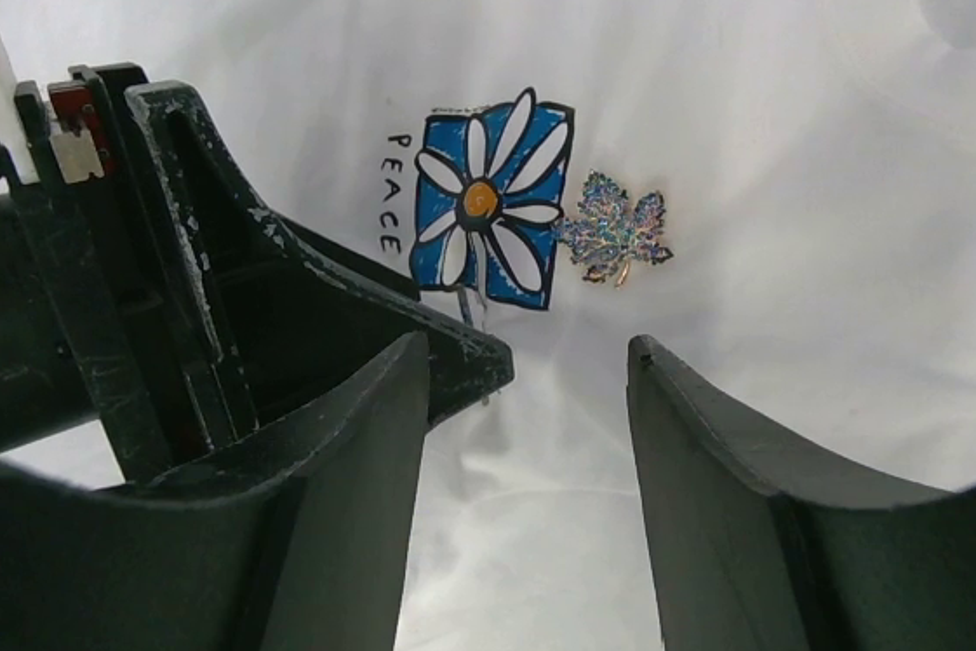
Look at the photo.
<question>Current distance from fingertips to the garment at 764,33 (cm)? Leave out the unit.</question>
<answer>15.0</answer>
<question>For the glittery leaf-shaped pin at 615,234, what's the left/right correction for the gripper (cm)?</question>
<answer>right by 3.1</answer>
